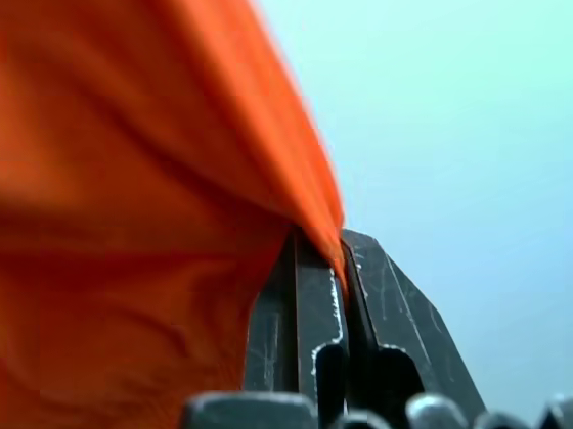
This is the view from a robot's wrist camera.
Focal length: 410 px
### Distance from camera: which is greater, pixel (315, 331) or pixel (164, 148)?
pixel (164, 148)

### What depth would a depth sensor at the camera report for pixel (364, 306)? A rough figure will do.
68 millimetres

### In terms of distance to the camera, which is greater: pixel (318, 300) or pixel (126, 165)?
pixel (126, 165)

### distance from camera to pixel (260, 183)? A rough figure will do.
77 millimetres

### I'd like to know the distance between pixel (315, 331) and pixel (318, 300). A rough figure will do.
6 millimetres

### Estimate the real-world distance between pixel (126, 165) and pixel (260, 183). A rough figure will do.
31 millimetres

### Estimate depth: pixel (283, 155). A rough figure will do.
72 millimetres

